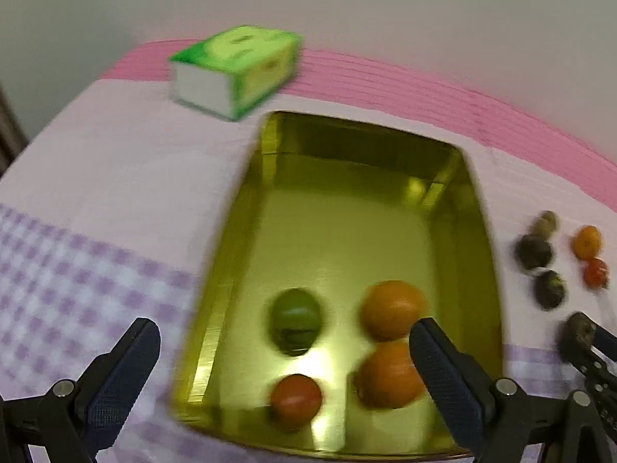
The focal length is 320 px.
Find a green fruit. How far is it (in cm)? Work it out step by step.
Position in the image: (295, 319)
Edges: (267, 322), (324, 322)
Apparent size = 324 − 267 = 57 px
True size ≈ 3.2 cm
Distance = focal length × true size ÷ apparent size = 320 × 3.2 ÷ 57 = 18.0 cm
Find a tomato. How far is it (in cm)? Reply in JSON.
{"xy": [295, 401], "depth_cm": 14.5}
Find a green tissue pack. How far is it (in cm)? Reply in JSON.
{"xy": [236, 70], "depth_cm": 27.2}
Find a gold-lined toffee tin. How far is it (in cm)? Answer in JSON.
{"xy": [236, 253], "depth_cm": 22.0}
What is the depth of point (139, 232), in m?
0.231
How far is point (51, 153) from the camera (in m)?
0.290
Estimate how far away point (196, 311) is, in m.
0.150
